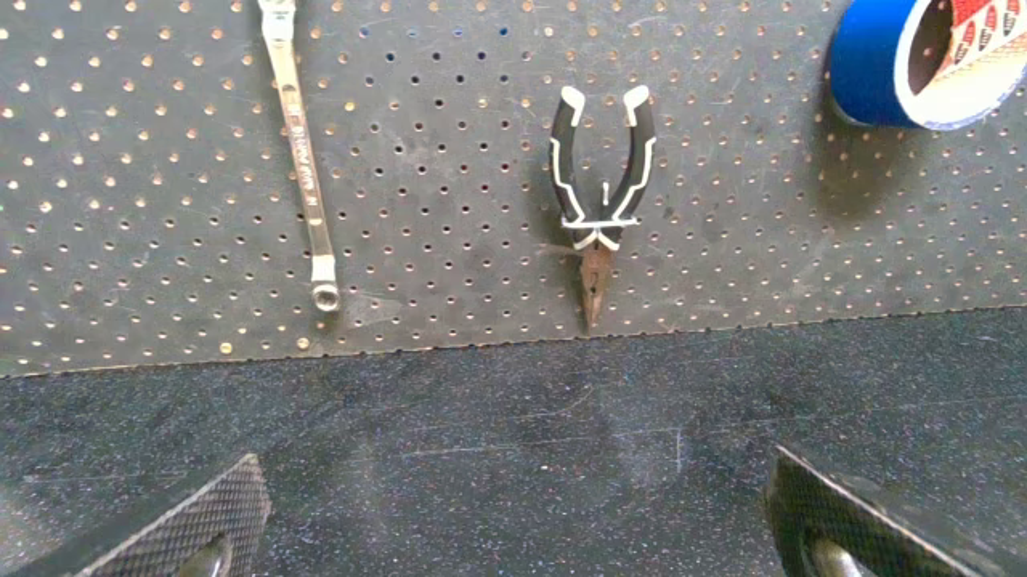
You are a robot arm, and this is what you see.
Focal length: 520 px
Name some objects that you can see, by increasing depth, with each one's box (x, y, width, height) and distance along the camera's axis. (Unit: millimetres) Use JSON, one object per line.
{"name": "silver wrench", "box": [258, 0, 82, 313], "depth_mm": 280}
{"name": "blue tape roll", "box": [830, 0, 197, 130], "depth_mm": 294}
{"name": "black needle-nose pliers", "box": [550, 85, 106, 244], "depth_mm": 322}

